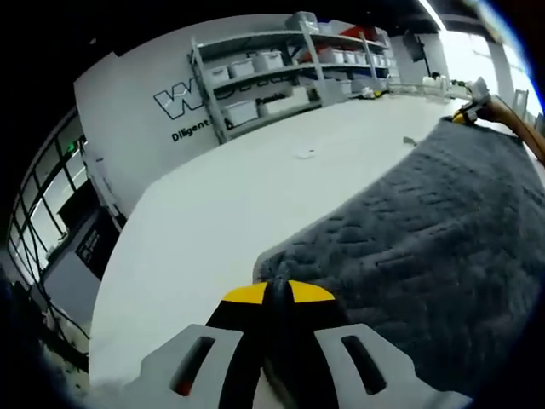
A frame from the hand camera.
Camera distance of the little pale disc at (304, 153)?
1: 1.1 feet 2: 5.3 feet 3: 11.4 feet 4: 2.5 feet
1

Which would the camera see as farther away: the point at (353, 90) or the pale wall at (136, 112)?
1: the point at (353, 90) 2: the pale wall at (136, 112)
1

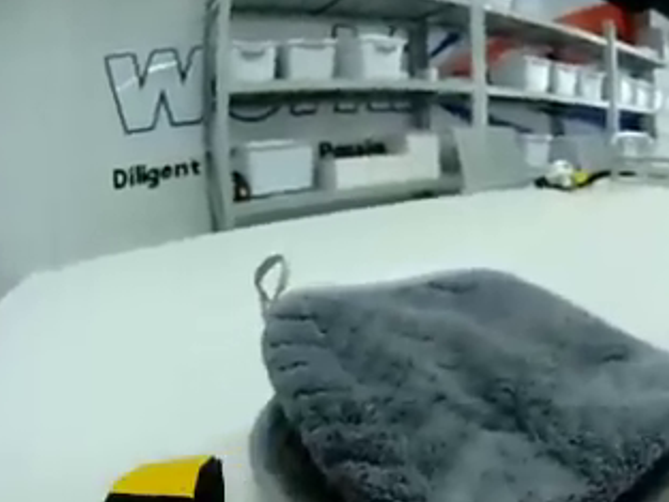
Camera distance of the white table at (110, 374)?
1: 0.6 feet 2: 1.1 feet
2

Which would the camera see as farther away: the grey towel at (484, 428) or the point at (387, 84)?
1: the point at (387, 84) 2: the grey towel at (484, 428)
1

